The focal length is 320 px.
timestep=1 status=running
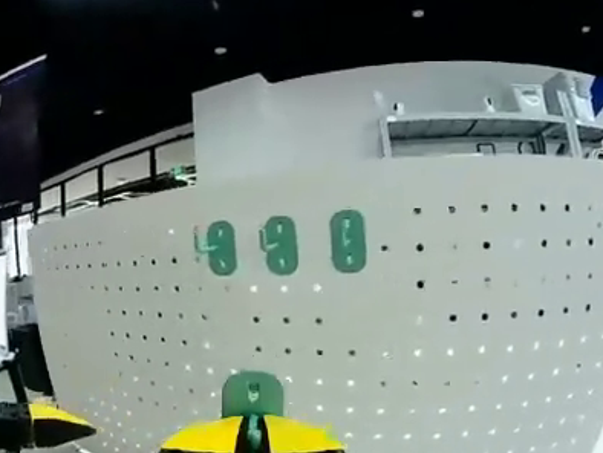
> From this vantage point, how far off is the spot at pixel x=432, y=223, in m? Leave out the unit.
0.219
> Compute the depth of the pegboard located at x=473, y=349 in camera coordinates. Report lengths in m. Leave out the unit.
0.208
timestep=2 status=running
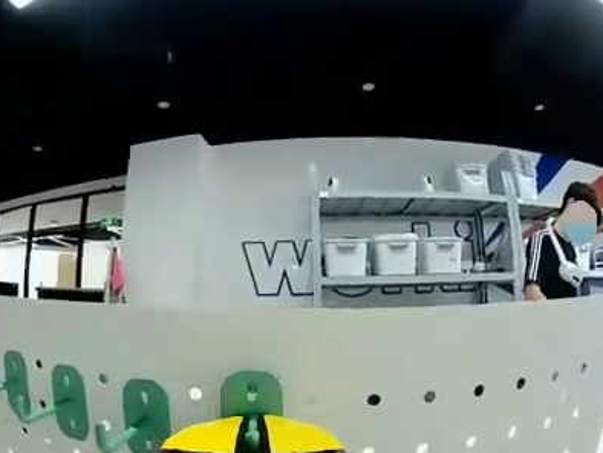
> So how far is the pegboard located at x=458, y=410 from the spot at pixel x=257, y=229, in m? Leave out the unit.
2.600
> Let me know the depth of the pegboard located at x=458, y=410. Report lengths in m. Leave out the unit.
0.117
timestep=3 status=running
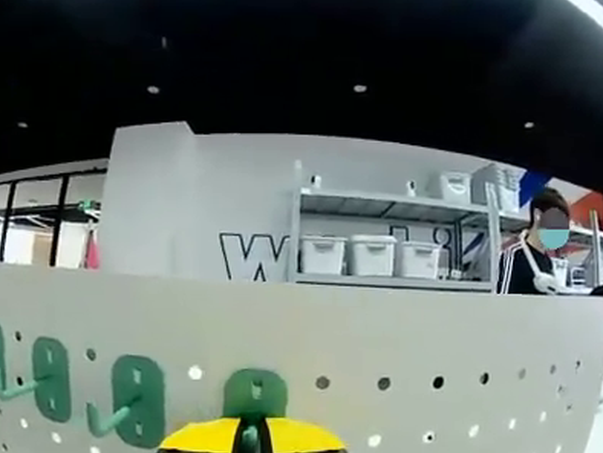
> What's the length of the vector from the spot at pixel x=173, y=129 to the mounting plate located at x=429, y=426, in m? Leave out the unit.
3.020
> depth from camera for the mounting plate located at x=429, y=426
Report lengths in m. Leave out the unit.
0.115
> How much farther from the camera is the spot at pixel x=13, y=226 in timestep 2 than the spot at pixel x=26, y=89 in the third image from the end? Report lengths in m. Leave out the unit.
2.842
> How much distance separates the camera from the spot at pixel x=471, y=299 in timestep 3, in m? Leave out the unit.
0.128
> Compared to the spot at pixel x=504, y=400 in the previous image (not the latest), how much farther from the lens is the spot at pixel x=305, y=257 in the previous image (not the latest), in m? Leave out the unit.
2.502
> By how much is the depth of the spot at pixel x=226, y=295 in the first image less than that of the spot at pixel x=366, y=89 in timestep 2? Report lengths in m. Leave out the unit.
2.135
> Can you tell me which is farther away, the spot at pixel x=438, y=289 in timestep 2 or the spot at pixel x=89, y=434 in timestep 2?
spot at pixel x=438, y=289 in timestep 2
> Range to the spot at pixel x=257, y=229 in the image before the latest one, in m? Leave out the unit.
2.681
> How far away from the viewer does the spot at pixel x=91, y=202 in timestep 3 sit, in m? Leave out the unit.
3.054
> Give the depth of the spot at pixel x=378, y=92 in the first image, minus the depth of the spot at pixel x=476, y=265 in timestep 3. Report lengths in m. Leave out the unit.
-0.399
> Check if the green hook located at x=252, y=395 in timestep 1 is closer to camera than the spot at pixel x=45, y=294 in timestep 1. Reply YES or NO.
YES
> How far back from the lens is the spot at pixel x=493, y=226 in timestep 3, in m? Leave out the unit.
2.136
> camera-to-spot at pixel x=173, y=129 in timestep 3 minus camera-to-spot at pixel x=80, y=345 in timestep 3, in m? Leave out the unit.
2.593
